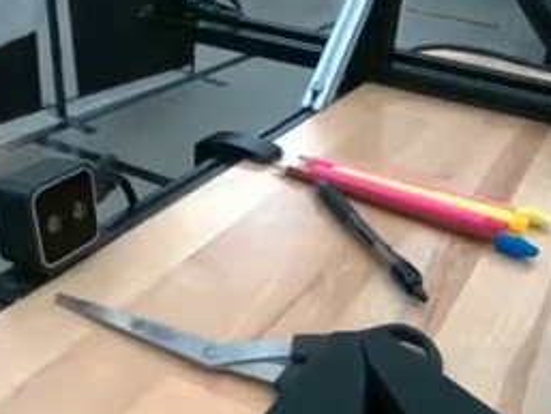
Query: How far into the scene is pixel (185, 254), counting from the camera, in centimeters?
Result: About 38.0 centimeters.
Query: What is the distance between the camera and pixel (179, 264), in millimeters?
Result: About 369 millimeters.
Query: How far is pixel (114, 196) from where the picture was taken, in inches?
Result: About 17.2 inches.
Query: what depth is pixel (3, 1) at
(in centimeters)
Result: About 208.0 centimeters.
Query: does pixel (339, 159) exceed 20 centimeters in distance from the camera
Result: Yes.
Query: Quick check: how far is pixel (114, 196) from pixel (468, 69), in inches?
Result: About 14.9 inches.
